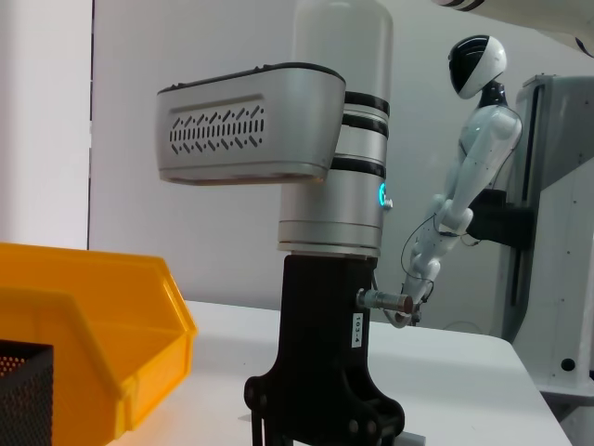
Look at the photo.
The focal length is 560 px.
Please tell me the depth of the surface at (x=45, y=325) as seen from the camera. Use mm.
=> approx. 355 millimeters
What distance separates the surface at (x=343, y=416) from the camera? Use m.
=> approx. 0.271 meters
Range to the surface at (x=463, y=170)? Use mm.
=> approx. 1856 millimeters
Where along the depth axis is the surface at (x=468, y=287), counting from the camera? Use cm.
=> approx. 213.9 centimeters
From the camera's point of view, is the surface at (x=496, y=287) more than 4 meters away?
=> no
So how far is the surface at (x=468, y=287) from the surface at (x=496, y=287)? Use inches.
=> approx. 3.8 inches
